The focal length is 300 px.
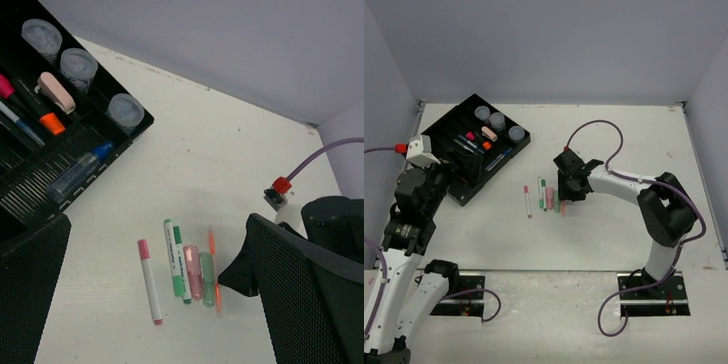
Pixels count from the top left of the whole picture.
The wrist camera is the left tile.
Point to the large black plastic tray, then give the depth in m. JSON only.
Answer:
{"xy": [15, 200], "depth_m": 0.374}

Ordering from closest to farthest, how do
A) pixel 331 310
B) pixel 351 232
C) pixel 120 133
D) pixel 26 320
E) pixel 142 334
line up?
pixel 331 310
pixel 26 320
pixel 351 232
pixel 142 334
pixel 120 133

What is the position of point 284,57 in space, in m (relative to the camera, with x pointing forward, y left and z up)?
(0.721, -0.246, 0.301)

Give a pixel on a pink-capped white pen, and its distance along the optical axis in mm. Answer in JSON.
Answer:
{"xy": [149, 291], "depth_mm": 423}

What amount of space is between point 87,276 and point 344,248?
31.4 cm

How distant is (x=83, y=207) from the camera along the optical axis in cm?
42.8

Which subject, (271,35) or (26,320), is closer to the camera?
(26,320)

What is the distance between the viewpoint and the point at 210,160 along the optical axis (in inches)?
24.52

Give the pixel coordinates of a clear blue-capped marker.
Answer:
(79, 171)

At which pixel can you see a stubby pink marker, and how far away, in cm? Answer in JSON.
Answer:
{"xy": [192, 271], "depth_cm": 47.2}

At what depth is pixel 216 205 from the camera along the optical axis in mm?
577

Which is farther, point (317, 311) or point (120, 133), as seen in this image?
point (120, 133)

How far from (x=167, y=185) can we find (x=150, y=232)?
0.099 metres

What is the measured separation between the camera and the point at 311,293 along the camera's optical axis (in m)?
0.086

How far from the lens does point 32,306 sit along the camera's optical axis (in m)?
0.108

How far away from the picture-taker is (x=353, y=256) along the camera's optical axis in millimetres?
320

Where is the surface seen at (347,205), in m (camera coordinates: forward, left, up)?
(0.320, -0.177, -0.025)

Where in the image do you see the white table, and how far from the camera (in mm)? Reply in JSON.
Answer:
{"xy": [227, 151], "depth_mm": 666}

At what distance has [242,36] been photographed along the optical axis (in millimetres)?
654

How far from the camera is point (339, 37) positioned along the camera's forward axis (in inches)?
26.99

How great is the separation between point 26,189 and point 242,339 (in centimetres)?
40.5

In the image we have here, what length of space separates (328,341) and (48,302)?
4.15 inches

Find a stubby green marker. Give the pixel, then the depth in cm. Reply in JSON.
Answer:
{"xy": [208, 280], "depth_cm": 48.3}
